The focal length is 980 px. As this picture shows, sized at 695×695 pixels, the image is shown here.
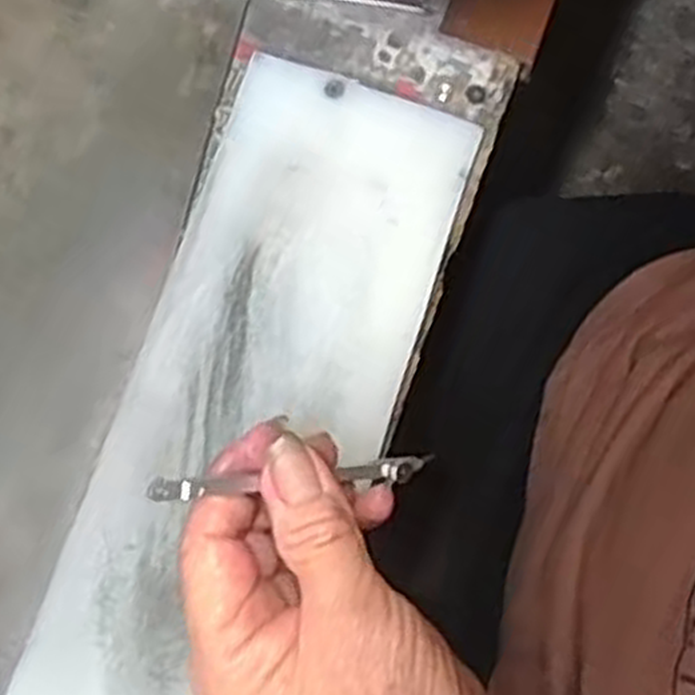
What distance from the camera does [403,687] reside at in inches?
9.91

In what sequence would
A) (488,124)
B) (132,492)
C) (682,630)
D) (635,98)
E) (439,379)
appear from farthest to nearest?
(635,98) > (439,379) > (488,124) > (132,492) > (682,630)

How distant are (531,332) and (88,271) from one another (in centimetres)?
20.2

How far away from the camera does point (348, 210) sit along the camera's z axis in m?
0.362

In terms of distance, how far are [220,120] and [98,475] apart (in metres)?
0.143

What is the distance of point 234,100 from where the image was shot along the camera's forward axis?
14.93 inches

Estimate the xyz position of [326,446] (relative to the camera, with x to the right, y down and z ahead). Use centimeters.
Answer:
(-0.6, 2.9, 29.3)

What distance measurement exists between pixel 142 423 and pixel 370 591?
12.4 cm

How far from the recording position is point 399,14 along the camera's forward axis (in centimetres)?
38.4

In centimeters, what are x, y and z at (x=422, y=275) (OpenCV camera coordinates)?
(2.8, -2.7, 36.3)

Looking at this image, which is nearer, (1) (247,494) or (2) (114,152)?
(1) (247,494)

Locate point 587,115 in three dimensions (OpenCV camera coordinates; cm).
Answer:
(25.6, -24.8, 105.2)

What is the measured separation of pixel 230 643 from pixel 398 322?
141mm

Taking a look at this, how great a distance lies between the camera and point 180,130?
37.6 centimetres

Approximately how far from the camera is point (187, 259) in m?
0.358

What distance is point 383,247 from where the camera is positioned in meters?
0.362

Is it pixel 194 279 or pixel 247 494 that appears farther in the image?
pixel 194 279

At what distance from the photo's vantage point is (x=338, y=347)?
354mm

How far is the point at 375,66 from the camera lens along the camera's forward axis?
38.2cm

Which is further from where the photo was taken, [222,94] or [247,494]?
[222,94]

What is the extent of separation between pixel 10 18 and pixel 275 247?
14.4 cm

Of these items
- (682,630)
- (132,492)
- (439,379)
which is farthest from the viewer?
(439,379)

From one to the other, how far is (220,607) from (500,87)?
0.226 meters
